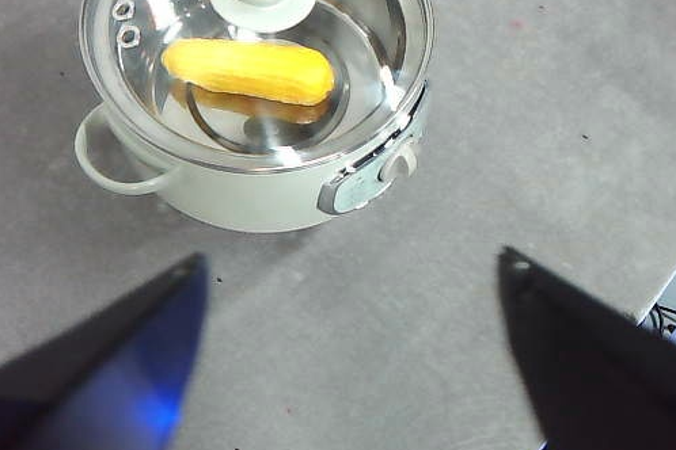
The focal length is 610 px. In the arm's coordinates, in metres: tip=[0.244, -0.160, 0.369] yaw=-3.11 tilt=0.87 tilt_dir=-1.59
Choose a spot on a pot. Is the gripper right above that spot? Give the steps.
Pot: at (255, 193)
Going straight down, the gripper lands at: (328, 424)
Offset right in the image ~ -0.050 m
Offset up in the image ~ 0.127 m
Image right, in the arm's axes = (cos(yaw), sin(yaw)) = (cos(-3.11), sin(-3.11)) = (-1.000, -0.032)
Image up, in the arm's axes = (-sin(yaw), cos(yaw)) = (0.032, -1.000)
Move = offset right * image right + offset up * image up = -0.050 * (-1.000, -0.032) + 0.127 * (0.032, -1.000) = (0.054, -0.125) m
New position = tip + move = (0.244, -0.160) + (0.054, -0.125) = (0.298, -0.285) m
Length of the move = sqrt(0.054**2 + (-0.125)**2) = 0.136 m
Lined up (within 0.02 m)? 0.136 >= 0.02, so no
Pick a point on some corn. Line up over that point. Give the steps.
Corn: at (247, 71)
Going straight down, the gripper lands at: (328, 424)
Offset right in the image ~ -0.062 m
Offset up in the image ~ 0.226 m
Image right, in the arm's axes = (cos(yaw), sin(yaw)) = (cos(-3.11), sin(-3.11)) = (-1.000, -0.032)
Image up, in the arm's axes = (-sin(yaw), cos(yaw)) = (0.032, -1.000)
Move = offset right * image right + offset up * image up = -0.062 * (-1.000, -0.032) + 0.226 * (0.032, -1.000) = (0.069, -0.224) m
New position = tip + move = (0.244, -0.160) + (0.069, -0.224) = (0.313, -0.384) m
Length of the move = sqrt(0.069**2 + (-0.224)**2) = 0.234 m
Lined up before moving (within 0.02 m)? 0.234 >= 0.02, so no
